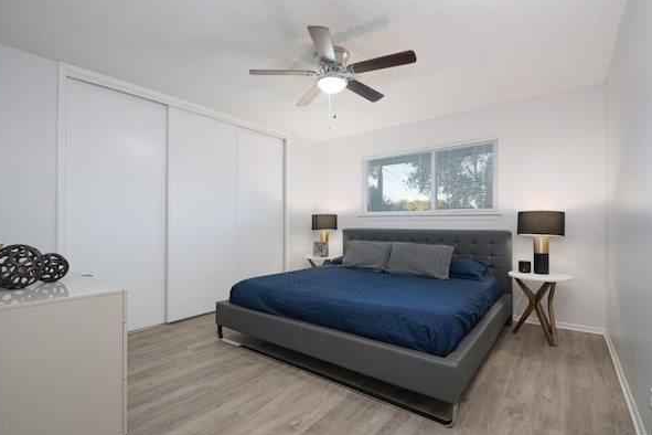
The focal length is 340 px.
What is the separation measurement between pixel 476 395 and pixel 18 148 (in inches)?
152

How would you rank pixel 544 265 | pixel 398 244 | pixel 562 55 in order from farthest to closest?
pixel 398 244 > pixel 544 265 > pixel 562 55

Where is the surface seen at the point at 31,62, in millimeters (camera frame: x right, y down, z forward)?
(-2441, -1284, 2739)

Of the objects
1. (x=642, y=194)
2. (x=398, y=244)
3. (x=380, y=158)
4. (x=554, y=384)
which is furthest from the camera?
(x=380, y=158)

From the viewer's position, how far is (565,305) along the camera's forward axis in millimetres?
3554

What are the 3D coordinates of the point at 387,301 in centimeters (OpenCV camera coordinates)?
(45, 61, 247)

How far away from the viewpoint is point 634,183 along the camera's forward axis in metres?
2.02

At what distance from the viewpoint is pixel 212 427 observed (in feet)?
6.22

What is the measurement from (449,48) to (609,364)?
2.76m

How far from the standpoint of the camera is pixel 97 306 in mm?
1606

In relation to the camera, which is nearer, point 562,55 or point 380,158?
point 562,55

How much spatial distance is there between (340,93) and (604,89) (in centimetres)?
257

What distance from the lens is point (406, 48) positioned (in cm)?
265

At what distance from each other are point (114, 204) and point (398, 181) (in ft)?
11.3

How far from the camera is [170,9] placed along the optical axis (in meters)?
2.19

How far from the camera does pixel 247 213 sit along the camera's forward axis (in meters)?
4.57

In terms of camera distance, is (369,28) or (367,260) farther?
(367,260)

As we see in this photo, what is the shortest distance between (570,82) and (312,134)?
10.5ft

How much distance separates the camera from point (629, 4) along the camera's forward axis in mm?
2071

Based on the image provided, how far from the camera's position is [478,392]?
2.26m

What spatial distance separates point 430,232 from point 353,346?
2.35 metres

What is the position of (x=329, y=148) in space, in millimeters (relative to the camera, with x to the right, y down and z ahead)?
(50, -1122, 5479)

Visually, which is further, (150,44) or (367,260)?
(367,260)
